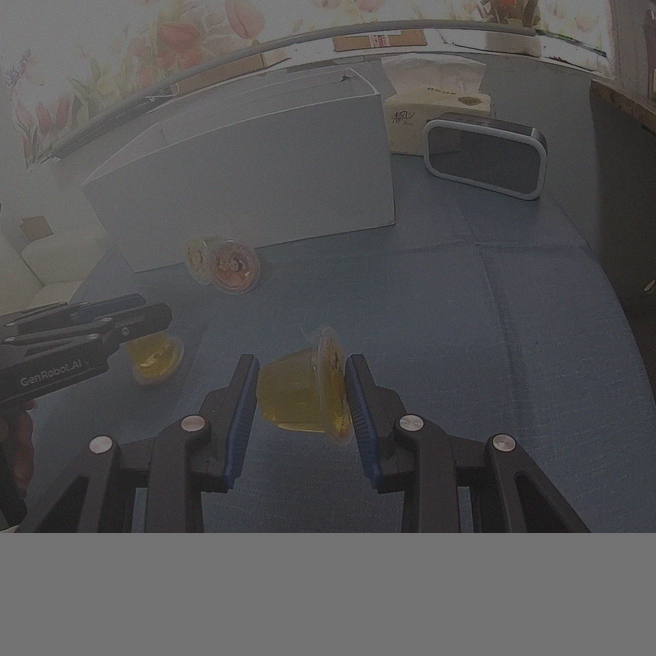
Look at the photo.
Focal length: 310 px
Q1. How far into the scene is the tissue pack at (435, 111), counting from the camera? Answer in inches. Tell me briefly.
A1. About 13.0 inches from the camera.

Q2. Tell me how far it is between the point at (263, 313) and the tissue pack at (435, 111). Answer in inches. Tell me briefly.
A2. Just about 11.9 inches.

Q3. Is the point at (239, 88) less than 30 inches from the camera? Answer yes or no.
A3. yes

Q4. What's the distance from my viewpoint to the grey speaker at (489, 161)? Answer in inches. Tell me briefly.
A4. About 11.1 inches.

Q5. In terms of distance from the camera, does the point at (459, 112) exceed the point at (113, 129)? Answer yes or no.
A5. no

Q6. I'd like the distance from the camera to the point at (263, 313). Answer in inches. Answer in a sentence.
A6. The depth is 9.0 inches.

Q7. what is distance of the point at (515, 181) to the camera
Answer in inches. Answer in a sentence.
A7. That's 10.8 inches.

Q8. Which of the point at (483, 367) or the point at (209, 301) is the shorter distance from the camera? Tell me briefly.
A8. Looks like the point at (483, 367).

